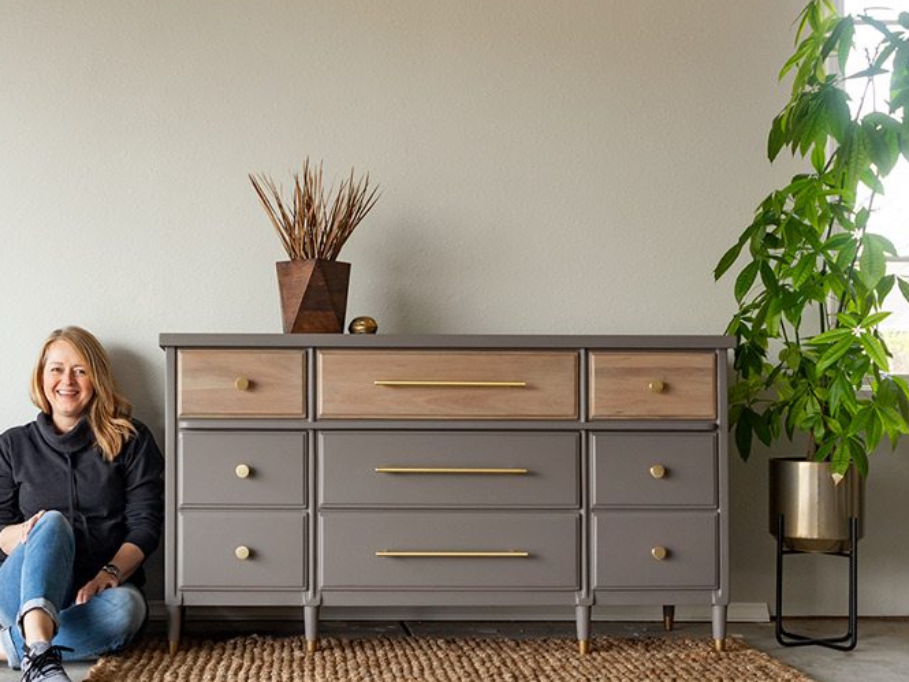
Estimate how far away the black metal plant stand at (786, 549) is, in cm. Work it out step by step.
Endpoints: (851, 518), (849, 652)
Physical span ≈ 37.7 cm
Span in pixels = √((851 - 849)² + (652 - 518)²) = 134 px
Focal length ≈ 1160 px
Distance from the camera = focal length × physical span / span in pixels = 1160 × 37.7 / 134 = 326.4 cm
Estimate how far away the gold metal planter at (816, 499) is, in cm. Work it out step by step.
Endpoints: (806, 458), (806, 553)
Physical span ≈ 26.3 cm
Span in pixels = 553 - 458 = 95 px
Distance from the camera = focal length × physical span / span in pixels = 1160 × 26.3 / 95 = 321.1 cm
